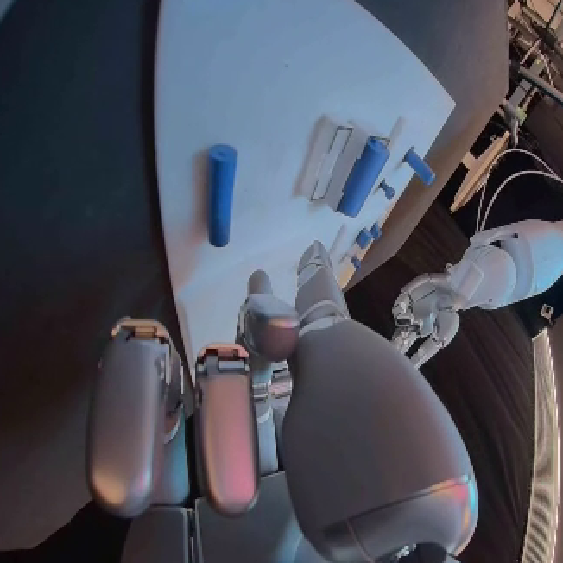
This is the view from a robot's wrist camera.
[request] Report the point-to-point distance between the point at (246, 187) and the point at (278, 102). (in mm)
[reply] About 48 mm.
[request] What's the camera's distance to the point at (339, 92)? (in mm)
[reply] About 144 mm.
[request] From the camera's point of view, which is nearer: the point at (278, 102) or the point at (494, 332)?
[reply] The point at (278, 102).
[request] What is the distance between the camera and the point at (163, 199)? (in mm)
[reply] About 115 mm.
